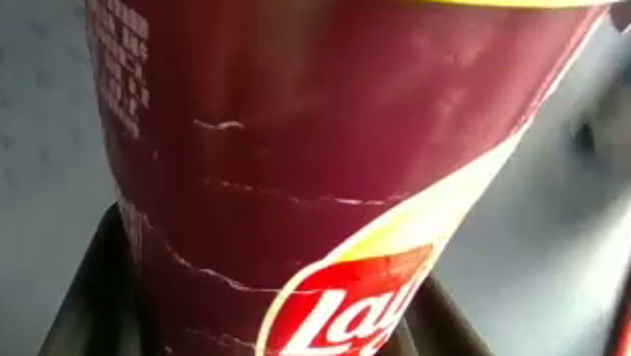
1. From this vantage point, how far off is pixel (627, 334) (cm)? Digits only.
38.5
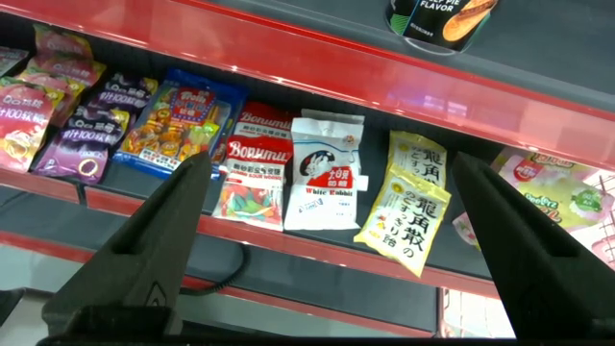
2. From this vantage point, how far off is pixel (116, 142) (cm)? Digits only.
59.0
